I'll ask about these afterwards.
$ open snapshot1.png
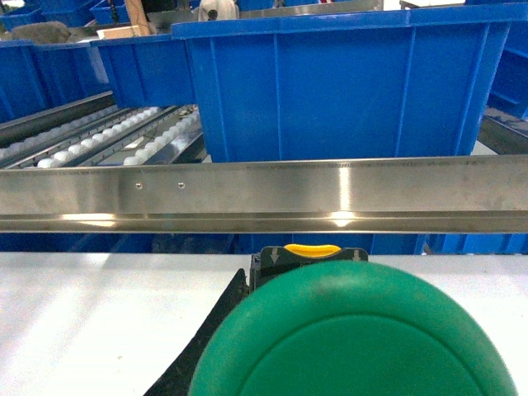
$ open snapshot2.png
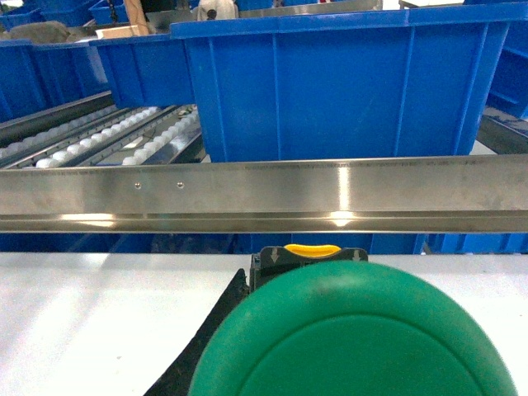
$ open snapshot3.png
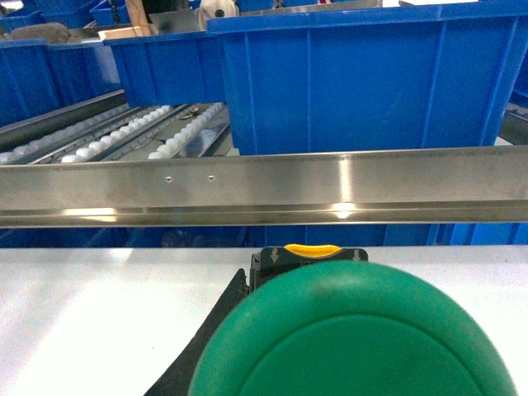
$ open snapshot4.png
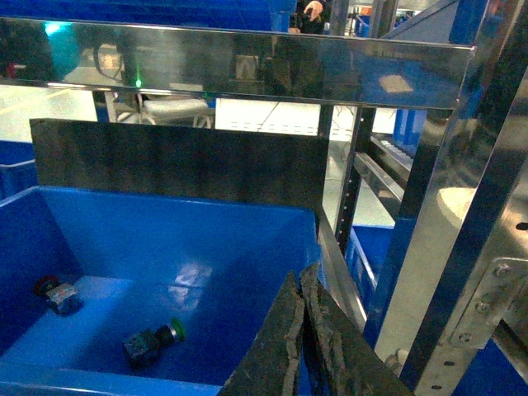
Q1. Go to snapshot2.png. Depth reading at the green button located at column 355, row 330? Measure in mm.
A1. 70

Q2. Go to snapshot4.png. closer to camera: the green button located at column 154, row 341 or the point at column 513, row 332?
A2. point at column 513, row 332

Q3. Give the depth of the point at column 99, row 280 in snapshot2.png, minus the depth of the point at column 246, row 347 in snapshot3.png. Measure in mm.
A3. 428

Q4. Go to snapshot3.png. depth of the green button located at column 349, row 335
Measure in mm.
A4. 70

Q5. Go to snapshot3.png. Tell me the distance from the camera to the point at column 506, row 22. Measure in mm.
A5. 329

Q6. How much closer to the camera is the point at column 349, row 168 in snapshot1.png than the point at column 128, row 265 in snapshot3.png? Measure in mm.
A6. 149

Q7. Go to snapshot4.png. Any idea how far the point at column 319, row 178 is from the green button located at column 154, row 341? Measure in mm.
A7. 334

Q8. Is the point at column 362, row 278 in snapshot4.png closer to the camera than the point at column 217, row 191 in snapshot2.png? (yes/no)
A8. no

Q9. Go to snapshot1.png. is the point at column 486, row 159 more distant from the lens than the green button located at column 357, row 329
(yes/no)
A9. yes

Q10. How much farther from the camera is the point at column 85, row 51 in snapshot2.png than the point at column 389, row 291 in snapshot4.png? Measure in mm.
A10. 682

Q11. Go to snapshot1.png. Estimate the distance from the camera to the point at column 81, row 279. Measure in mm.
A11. 508

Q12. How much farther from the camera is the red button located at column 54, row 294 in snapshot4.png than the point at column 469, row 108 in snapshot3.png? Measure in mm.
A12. 142

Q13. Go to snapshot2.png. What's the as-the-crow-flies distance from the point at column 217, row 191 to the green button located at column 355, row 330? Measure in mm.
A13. 347

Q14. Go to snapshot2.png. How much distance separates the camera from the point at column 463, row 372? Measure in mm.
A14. 63

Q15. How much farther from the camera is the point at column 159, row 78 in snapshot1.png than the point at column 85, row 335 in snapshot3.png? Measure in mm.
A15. 427

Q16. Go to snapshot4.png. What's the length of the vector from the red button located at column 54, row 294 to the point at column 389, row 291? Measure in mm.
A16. 494

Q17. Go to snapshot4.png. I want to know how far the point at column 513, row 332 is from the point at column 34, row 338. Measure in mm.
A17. 604

